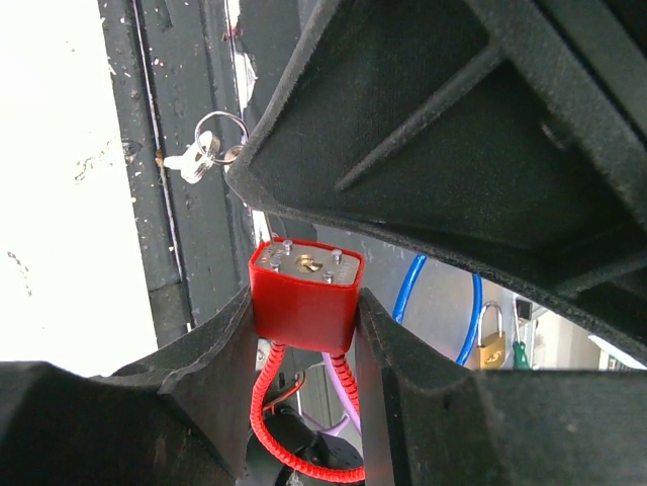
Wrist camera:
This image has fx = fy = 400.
Pixel (171, 271) nearer to the lens than pixel (65, 141)? (Y/N)
=> N.
Pixel (142, 25) nearer to the lens than pixel (380, 327)? (Y/N)
=> N.
Pixel (579, 232) nearer to the lens than pixel (70, 390)? (Y/N)
=> N.
Let me know the depth of pixel (156, 200). (in millimetres) Tell me briefly.
=> Estimated at 282 millimetres.
dist pixel (171, 271) to pixel (65, 141)? (in millimetres) Tell me briefly.
=> 110 millimetres or so.
